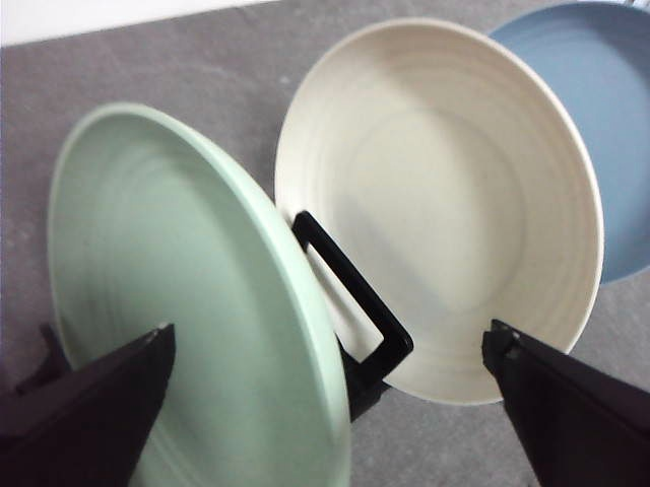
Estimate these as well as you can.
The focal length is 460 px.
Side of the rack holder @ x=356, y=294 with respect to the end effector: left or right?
Right.
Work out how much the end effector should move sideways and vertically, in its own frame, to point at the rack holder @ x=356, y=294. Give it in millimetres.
15 mm to the right / 54 mm down.
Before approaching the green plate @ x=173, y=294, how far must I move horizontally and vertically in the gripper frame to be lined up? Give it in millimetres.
73 mm to the left / 24 mm down.
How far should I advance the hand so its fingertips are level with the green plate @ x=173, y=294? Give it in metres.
0.076 m.
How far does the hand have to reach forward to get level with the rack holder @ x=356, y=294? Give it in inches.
5.3 in.
